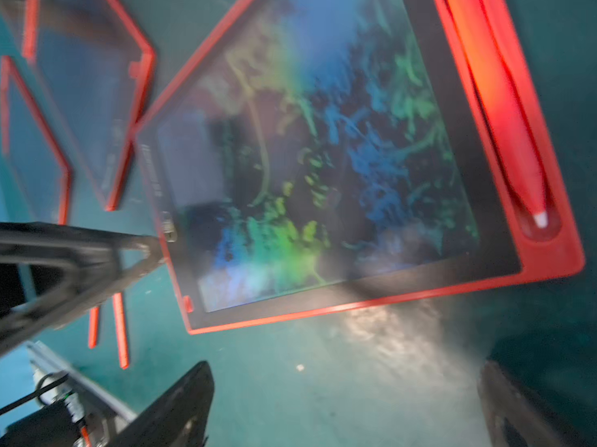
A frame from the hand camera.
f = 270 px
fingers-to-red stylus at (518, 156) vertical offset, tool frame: up 6.8 cm
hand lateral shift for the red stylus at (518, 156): right 5.2 cm
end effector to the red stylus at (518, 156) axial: 2.5 cm
